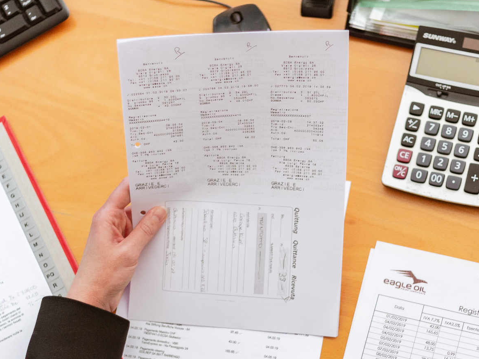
Operator: How far from the camera would you say the desktop calculator at (462, 118) is? Tell me briefly.
Robot: Approximately 62.5 centimeters.
Operator: What is the depth value of the black computer mouse at (240, 19)? Tell me briefly.
Robot: Looks like 66.6 centimeters.
